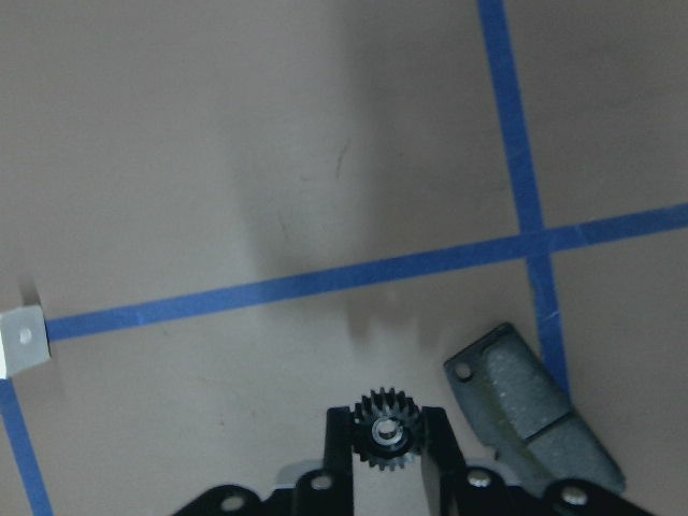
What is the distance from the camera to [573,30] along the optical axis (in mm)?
192

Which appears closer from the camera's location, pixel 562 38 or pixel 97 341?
pixel 562 38

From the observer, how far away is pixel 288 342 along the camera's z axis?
217mm

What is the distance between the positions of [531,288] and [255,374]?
124mm

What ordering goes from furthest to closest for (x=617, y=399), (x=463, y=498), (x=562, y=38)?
(x=617, y=399)
(x=562, y=38)
(x=463, y=498)

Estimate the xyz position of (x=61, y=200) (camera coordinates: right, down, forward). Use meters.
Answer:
(-0.121, -0.025, 0.211)

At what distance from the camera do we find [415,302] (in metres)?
0.21

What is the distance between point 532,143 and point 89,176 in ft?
0.60

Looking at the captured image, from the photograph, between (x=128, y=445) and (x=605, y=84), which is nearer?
(x=605, y=84)

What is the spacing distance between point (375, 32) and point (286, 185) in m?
0.07

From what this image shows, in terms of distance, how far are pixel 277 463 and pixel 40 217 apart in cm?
14.9

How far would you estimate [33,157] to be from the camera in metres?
0.21

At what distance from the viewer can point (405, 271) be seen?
20.9 centimetres

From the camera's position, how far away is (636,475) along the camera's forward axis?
0.724 feet

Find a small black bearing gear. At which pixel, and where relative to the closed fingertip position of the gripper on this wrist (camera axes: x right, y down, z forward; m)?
[386, 420], offset (-0.001, -0.010, -0.012)

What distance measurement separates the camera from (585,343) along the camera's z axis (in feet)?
0.69

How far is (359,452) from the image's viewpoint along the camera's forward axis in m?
0.14

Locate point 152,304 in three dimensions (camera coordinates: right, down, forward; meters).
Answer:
(-0.085, 0.019, 0.216)
